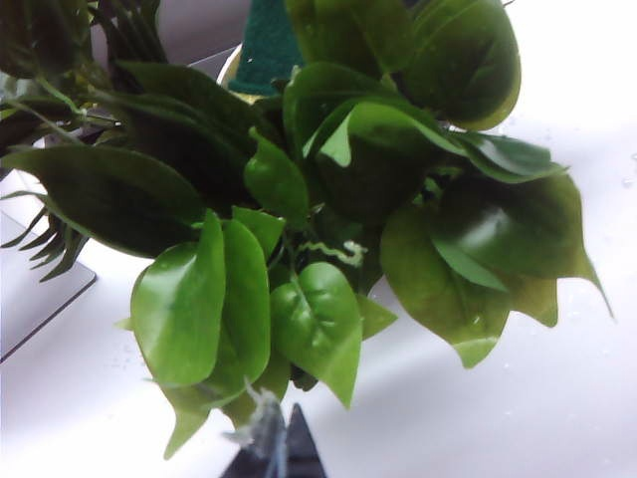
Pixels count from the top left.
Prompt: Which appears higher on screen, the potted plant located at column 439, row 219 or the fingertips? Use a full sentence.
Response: In the photo, the potted plant located at column 439, row 219 appears higher than the fingertips.

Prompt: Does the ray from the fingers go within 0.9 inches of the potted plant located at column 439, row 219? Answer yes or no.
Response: No

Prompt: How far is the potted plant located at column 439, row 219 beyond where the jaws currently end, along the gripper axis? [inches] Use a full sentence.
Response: In the gripper's forward direction, the gap from the tips to the potted plant located at column 439, row 219 measures 3.6 inches.

